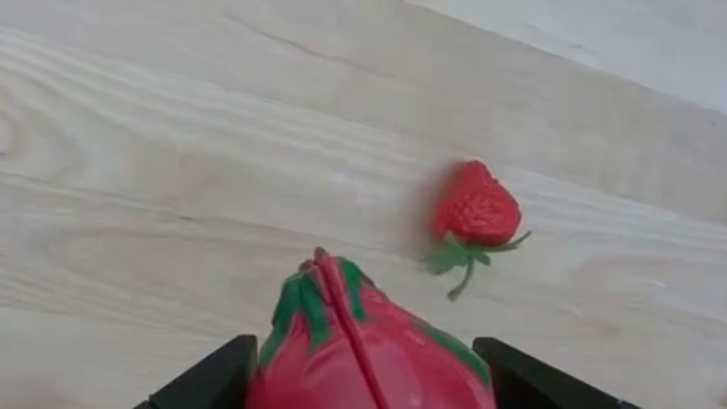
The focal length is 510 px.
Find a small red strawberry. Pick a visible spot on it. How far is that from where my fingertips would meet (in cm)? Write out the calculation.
Where the fingertips would meet: at (373, 364), depth ≈ 11.0 cm
Small red strawberry: at (476, 209), depth ≈ 19.4 cm
Forward = object depth - fingertip depth = 19.4 - 11.0 = 8.4 cm
Right of the fingertips ≈ 4.7 cm
Down from the fingertips ≈ -4.5 cm
Straight-line distance = √(forward² + right² + down²) = √(8.4² + 4.7² + (-4.5)²) = 10.6 cm
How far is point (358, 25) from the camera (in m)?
0.189
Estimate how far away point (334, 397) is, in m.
0.077
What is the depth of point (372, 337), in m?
0.083
